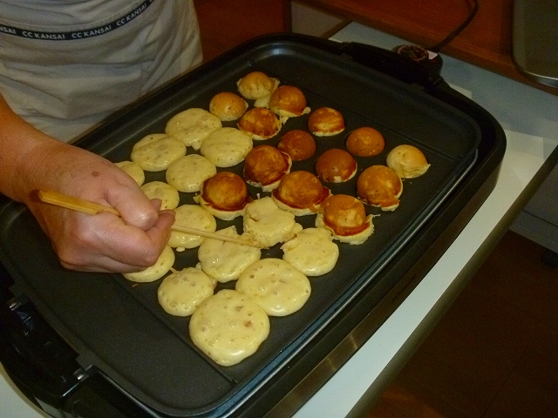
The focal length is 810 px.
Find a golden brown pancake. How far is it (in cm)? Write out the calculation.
Pixel: (300, 192)
Endpoints: (272, 193), (330, 192)
Size in pixels = √((330 − 272)² + (193 − 192)²) = 58 px
True size ≈ 5.2 cm
Distance = focal length × true size ÷ size in pixels = 810 × 5.2 ÷ 58 = 72.6 cm
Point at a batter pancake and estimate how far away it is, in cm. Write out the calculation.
Pixel: (228, 326)
Endpoints: (189, 332), (268, 321)
Size in pixels = √((268 − 189)² + (332 − 321)²) = 80 px
True size ≈ 6.4 cm
Distance = focal length × true size ÷ size in pixels = 810 × 6.4 ÷ 80 = 64.8 cm
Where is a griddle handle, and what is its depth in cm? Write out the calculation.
Pixel: (392, 64)
Endpoints: (343, 45), (439, 83)
Size in pixels = √((439 − 343)² + (83 − 45)²) = 103 px
True size ≈ 10.3 cm
Distance = focal length × true size ÷ size in pixels = 810 × 10.3 ÷ 103 = 81.0 cm
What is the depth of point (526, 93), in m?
0.866
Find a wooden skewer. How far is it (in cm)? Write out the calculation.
Pixel: (99, 207)
Endpoints: (38, 195), (260, 246)
Size in pixels = √((260 − 38)² + (246 − 195)²) = 228 px
True size ≈ 15.5 cm
Distance = focal length × true size ÷ size in pixels = 810 × 15.5 ÷ 228 = 55.1 cm
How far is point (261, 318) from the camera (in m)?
0.655
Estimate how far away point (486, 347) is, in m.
1.084
